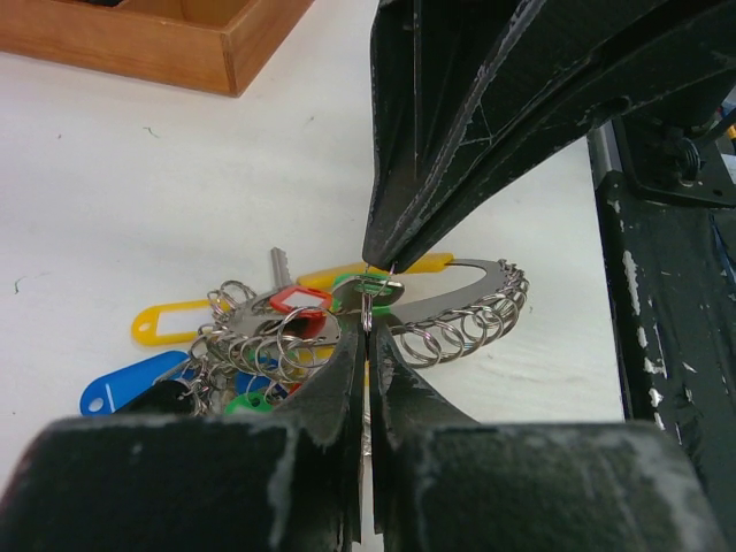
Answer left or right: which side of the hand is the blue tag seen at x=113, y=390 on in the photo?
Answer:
left
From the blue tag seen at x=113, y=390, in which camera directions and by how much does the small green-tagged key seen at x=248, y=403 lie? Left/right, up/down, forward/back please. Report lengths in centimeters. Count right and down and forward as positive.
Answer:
+6.3, +0.1, -1.4
